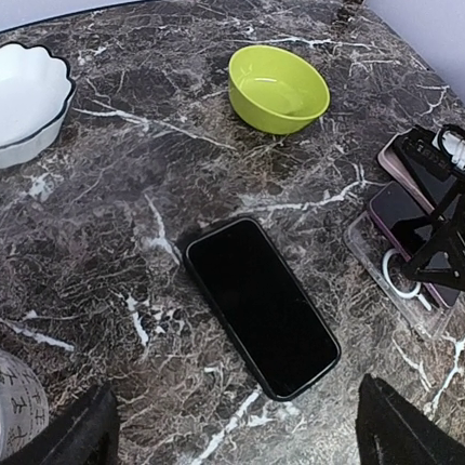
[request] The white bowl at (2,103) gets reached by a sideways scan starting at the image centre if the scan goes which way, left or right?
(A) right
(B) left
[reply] (B) left
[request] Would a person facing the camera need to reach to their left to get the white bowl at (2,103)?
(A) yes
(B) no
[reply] (B) no
